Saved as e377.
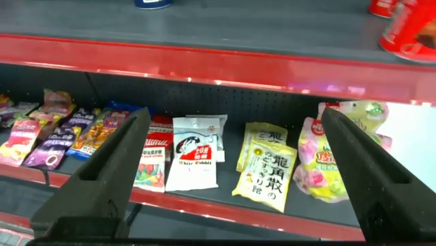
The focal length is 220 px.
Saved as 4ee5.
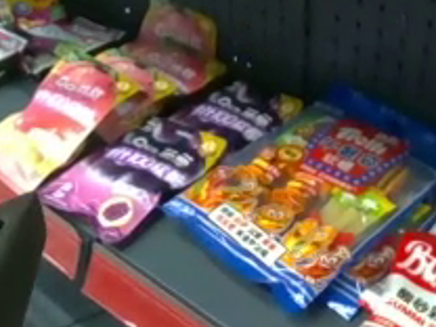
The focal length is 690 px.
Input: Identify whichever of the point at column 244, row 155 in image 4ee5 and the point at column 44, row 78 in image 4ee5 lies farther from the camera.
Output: The point at column 44, row 78 in image 4ee5
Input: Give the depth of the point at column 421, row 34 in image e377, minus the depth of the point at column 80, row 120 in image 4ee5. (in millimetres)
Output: -476 millimeters
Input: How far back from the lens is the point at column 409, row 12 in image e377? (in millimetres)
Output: 224 millimeters
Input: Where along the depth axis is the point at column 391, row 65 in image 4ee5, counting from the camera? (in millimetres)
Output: 662 millimeters
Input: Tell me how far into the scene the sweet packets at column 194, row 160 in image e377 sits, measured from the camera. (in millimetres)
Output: 615 millimeters
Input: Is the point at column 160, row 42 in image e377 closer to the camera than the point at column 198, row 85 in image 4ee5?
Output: Yes
